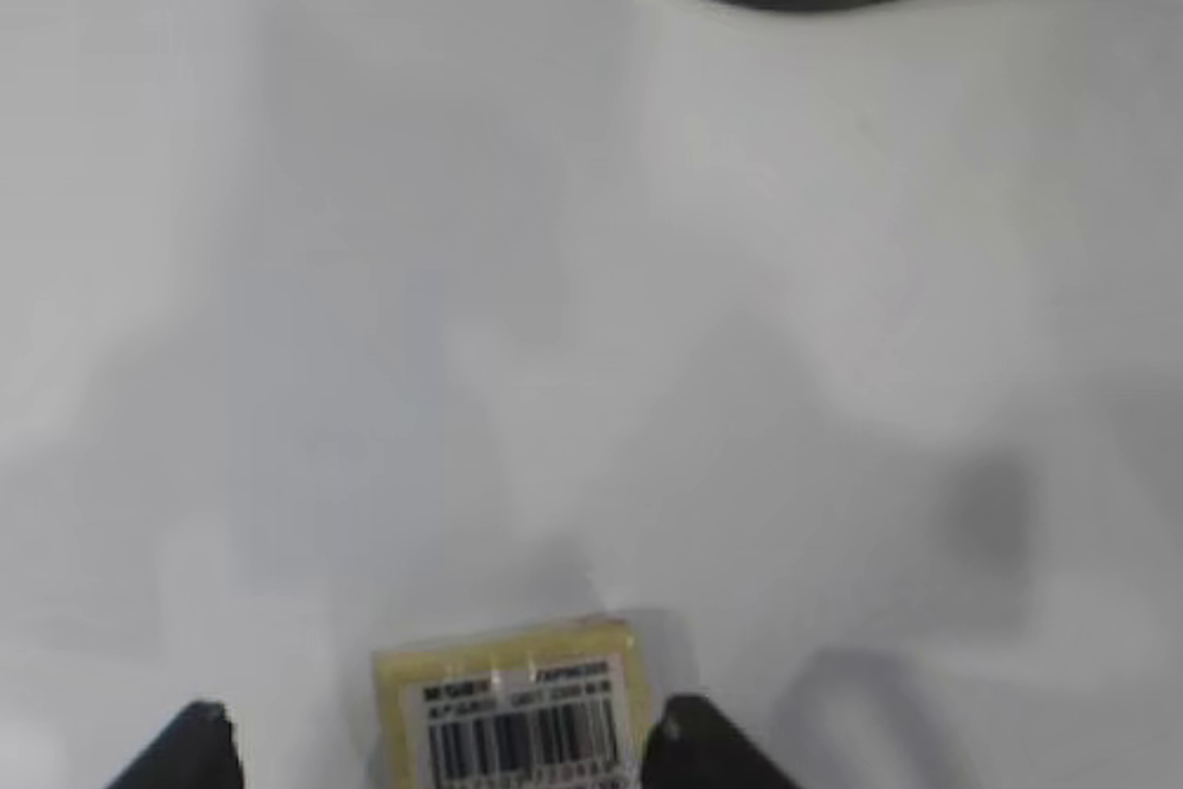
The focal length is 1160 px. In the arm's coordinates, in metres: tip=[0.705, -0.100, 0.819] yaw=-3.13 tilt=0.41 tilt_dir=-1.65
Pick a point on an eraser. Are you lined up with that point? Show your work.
Eraser: at (515, 724)
Where the gripper would land: (428, 697)
Offset right in the picture ≈ 0.011 m
Offset up in the picture ≈ -0.003 m
Picture right, in the arm's axes = (cos(yaw), sin(yaw)) = (cos(-3.13), sin(-3.13)) = (-1.000, -0.012)
Picture up, in the arm's axes = (-sin(yaw), cos(yaw)) = (0.012, -1.000)
Move = offset right × picture right + offset up × picture up = 0.011 × (-1.000, -0.012) + (-0.003) × (0.012, -1.000) = (-0.011, 0.003) m
Target = tip + move = (0.705, -0.100) + (-0.011, 0.003) = (0.694, -0.097) m
Length of the move = √((-0.011)² + 0.003²) = 0.011 m
Lined up (within 0.02 m)? 0.011 < 0.02, so yes
